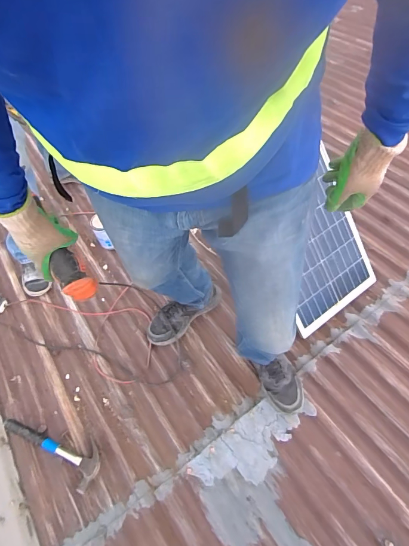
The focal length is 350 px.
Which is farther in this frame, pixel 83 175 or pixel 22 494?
pixel 22 494

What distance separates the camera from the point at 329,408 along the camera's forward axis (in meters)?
1.08

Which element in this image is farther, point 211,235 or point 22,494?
point 22,494

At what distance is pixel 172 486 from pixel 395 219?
1288mm

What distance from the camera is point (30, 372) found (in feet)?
4.02

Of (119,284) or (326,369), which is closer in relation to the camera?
(326,369)

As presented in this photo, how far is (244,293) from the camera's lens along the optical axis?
24.59 inches

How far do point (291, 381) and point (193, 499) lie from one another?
1.340 ft

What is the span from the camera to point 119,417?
112.4 centimetres

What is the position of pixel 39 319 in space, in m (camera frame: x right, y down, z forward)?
(-0.643, 0.177, 1.371)

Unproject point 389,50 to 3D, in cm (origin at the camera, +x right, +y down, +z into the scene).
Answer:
(20.6, -24.7, 37.7)

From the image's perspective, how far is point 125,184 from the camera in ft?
1.03

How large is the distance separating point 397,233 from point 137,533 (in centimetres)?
135.8

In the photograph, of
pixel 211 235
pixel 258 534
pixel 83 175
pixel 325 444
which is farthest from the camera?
pixel 325 444

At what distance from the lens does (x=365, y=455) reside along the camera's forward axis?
1014 millimetres

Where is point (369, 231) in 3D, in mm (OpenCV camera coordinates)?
(683, -176, 1467)

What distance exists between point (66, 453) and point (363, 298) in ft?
3.59

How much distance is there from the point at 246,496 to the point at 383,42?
3.435 feet

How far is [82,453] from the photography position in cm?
109.0

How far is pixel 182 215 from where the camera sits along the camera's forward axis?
1.659 feet

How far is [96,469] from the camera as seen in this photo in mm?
1048

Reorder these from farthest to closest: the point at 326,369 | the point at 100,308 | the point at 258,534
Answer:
1. the point at 100,308
2. the point at 326,369
3. the point at 258,534

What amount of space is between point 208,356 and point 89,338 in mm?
441
